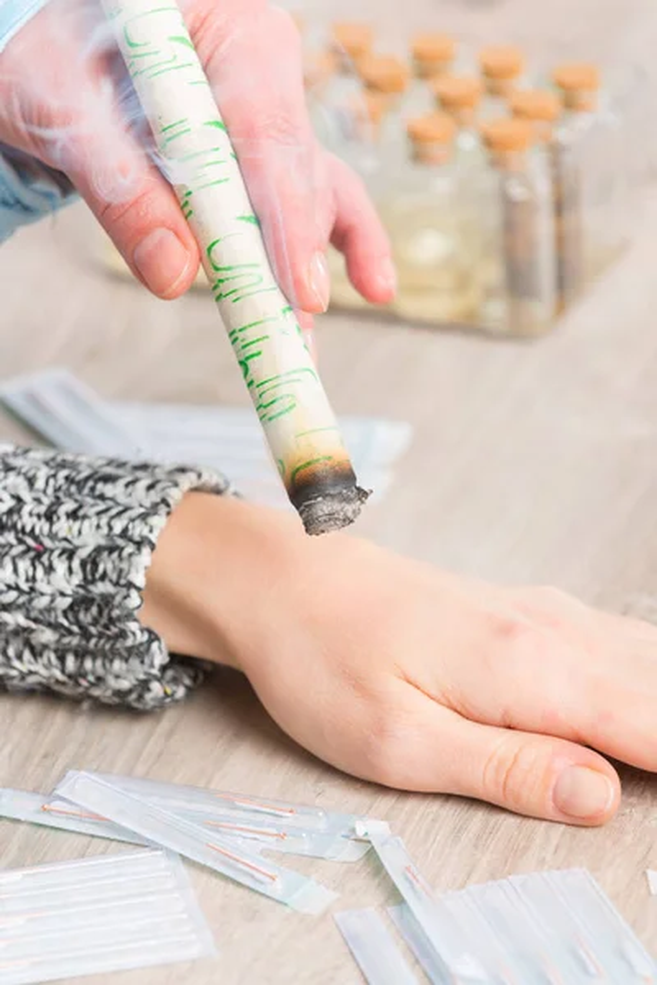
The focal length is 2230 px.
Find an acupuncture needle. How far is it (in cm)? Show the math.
Location: (263, 806)
Endpoints: (214, 795), (322, 815)
Size in the image = sqrt((322 - 214)**2 + (815 - 795)**2) = 110 px
True size ~ 3.2 cm
Distance = focal length * true size / size in the image = 2230 * 3.2 / 110 = 64.9 cm
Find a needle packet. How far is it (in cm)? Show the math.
Location: (242, 806)
Endpoints: (91, 774), (376, 826)
Size in the image = sqrt((376 - 91)**2 + (826 - 774)**2) = 290 px
True size ~ 8.5 cm
Distance = focal length * true size / size in the image = 2230 * 8.5 / 290 = 65.4 cm
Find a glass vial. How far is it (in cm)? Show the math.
Location: (560, 189)
Endpoints: (539, 89), (578, 296)
Size in the image = sqrt((578 - 539)**2 + (296 - 89)**2) = 211 px
True size ~ 9.0 cm
Distance = focal length * true size / size in the image = 2230 * 9.0 / 211 = 95.1 cm
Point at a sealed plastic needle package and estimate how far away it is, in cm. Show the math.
Location: (196, 842)
Endpoints: (64, 780), (327, 905)
Size in the image = sqrt((327 - 64)**2 + (905 - 780)**2) = 291 px
True size ~ 8.4 cm
Distance = focal length * true size / size in the image = 2230 * 8.4 / 291 = 64.4 cm
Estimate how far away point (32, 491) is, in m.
0.710
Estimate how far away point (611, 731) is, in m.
0.641
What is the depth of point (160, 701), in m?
0.697
